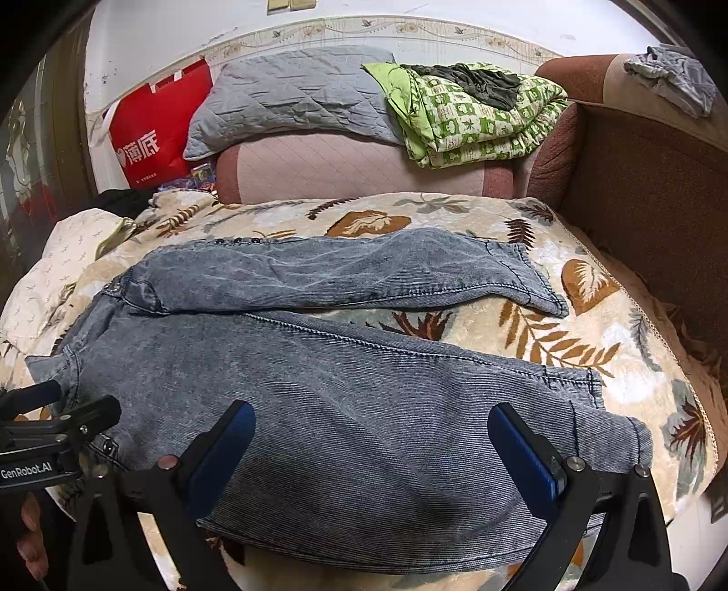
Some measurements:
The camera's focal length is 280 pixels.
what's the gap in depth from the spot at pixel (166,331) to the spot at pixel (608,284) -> about 4.6 cm
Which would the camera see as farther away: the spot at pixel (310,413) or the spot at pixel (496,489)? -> the spot at pixel (310,413)
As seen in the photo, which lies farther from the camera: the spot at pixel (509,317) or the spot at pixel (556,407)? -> the spot at pixel (509,317)
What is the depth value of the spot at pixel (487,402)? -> about 17.9 cm
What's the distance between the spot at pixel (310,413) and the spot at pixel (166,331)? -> about 19.9 cm
